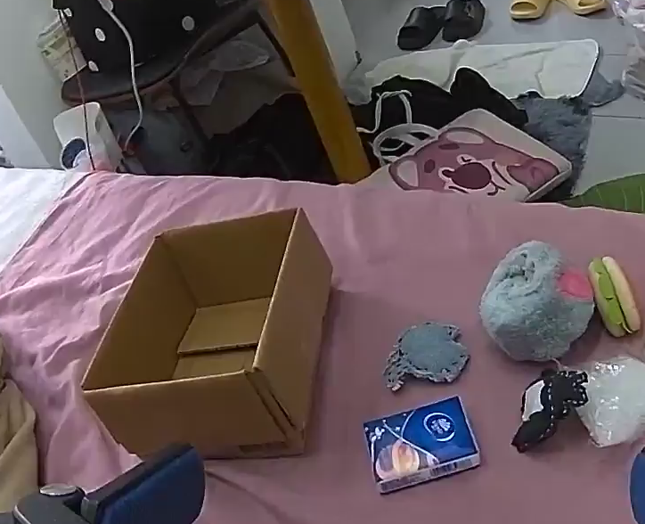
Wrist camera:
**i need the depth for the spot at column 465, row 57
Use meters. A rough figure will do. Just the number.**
1.66

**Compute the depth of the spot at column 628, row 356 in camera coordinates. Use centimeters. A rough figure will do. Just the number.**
41

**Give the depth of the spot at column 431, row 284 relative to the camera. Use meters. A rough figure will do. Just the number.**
0.53

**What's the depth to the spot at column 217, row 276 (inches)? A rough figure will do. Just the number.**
23

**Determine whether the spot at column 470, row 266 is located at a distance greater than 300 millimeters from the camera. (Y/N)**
Y

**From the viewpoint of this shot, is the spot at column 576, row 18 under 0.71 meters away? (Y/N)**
N

